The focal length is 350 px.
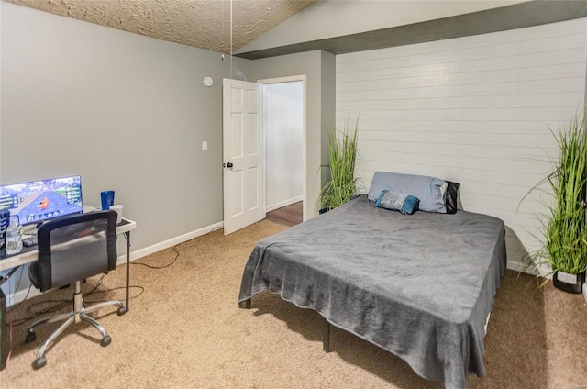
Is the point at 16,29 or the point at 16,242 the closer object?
the point at 16,242

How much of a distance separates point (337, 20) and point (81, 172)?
2899 mm

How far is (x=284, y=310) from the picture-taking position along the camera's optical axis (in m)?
2.74

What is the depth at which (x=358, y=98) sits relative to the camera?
438 centimetres

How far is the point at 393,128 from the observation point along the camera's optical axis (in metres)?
4.12

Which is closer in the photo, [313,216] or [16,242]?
[16,242]

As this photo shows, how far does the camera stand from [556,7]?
2689 mm

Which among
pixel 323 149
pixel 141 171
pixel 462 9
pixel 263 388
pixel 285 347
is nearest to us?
pixel 263 388

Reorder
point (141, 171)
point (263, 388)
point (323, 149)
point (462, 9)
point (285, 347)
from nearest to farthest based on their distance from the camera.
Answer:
1. point (263, 388)
2. point (285, 347)
3. point (462, 9)
4. point (141, 171)
5. point (323, 149)

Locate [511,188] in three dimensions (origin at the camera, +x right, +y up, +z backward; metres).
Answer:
(2.13, 0.06, -3.40)

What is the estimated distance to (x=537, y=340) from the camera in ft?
7.68

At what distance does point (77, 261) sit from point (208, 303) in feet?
3.37

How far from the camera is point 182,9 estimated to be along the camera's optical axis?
3.27 metres

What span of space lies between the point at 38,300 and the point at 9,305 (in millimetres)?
190

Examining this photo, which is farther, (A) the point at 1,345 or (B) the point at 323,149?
(B) the point at 323,149

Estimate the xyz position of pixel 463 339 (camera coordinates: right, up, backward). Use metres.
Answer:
(0.81, -0.69, -1.66)

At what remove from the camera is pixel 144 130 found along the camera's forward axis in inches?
145

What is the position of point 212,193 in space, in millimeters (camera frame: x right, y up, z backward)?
(-1066, 18, -4578)

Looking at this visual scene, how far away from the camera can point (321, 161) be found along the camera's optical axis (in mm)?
4473

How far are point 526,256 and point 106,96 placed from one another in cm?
433

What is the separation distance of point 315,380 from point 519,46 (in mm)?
3342

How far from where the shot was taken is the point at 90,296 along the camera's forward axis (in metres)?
2.94

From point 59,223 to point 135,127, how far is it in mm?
1736
